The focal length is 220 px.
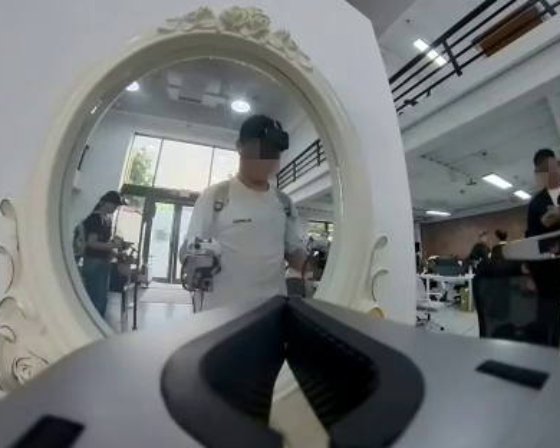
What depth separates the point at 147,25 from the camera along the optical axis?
25.1 centimetres

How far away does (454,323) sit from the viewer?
3.123m

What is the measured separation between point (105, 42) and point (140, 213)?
295mm

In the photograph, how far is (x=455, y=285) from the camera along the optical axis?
4149 millimetres

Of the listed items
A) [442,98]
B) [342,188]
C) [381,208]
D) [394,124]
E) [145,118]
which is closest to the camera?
[145,118]

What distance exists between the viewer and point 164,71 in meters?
0.306

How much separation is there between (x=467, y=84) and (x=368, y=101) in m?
2.291

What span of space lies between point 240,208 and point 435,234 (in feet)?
21.547

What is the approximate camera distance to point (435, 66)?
2.036 meters

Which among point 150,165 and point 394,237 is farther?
point 394,237

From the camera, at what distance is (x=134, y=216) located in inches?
11.16

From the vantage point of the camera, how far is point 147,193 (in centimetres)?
29.4

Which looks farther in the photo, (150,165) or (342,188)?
(342,188)

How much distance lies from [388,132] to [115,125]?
1.982 feet

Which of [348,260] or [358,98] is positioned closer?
[348,260]

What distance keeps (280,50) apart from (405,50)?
521.0cm

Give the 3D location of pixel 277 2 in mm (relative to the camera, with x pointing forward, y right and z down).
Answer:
(403, -7, -587)

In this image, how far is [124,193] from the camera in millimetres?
279

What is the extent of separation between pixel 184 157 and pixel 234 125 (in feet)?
0.349

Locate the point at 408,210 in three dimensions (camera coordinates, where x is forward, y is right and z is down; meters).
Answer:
(0.502, 0.324, -0.028)

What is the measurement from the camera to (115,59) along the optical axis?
0.754 feet

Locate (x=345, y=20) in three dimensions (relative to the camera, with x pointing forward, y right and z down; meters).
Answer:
(0.523, 0.222, -0.673)

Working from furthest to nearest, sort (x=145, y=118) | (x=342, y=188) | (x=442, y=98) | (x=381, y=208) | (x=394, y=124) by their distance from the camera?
(x=442, y=98) → (x=394, y=124) → (x=381, y=208) → (x=342, y=188) → (x=145, y=118)
